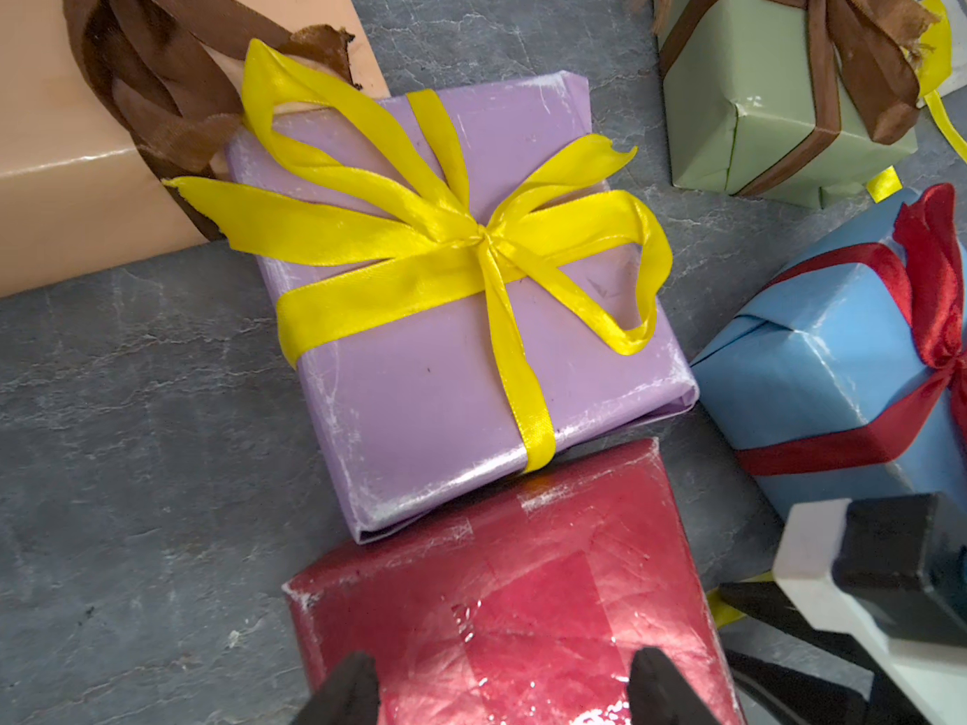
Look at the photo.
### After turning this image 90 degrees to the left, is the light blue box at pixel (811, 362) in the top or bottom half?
top

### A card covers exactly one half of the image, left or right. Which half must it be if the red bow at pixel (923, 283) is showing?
left

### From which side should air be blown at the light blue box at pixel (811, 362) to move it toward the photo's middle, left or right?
right

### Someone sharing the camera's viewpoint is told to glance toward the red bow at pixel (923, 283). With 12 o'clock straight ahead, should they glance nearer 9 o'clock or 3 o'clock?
3 o'clock

